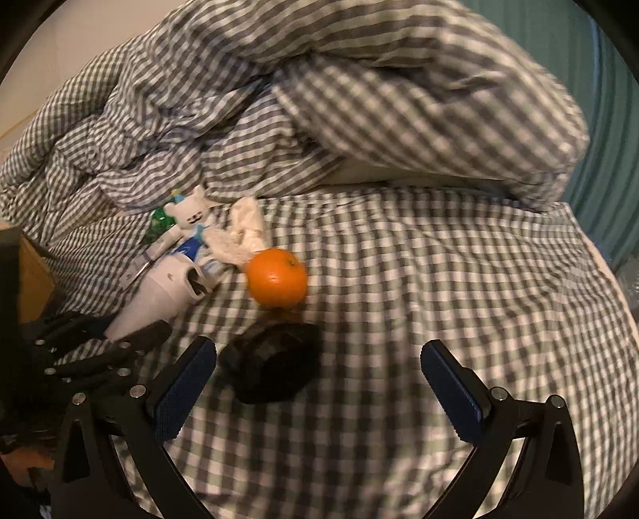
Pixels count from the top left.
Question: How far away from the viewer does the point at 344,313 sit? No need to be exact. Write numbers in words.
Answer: Eight inches

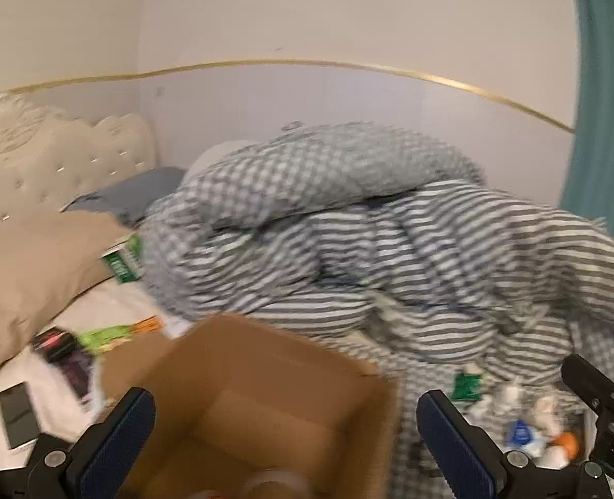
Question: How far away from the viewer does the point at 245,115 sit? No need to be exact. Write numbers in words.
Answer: Fifty-three inches

